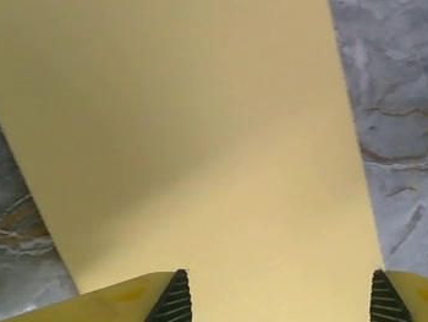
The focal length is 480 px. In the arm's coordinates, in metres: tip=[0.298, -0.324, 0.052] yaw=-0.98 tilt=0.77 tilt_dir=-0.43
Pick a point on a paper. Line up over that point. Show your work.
Paper: pixel (147, 67)
Where the gripper would land: (185, 245)
Offset right in the image ≈ -0.010 m
Offset up in the image ≈ 0.046 m
Image right, in the arm's axes = (cos(yaw), sin(yaw)) = (cos(-0.98), sin(-0.98)) = (0.557, -0.830)
Image up, in the arm's axes = (-sin(yaw), cos(yaw)) = (0.830, 0.557)
Move = offset right × image right + offset up × image up = -0.010 × (0.557, -0.830) + 0.046 × (0.830, 0.557) = (0.033, 0.034) m
New position = tip + move = (0.298, -0.324) + (0.033, 0.034) = (0.331, -0.290) m
Length of the move = √(0.033² + 0.034²) = 0.047 m
Lined up already (within 0.02 m)? 0.047 ≥ 0.02, so no
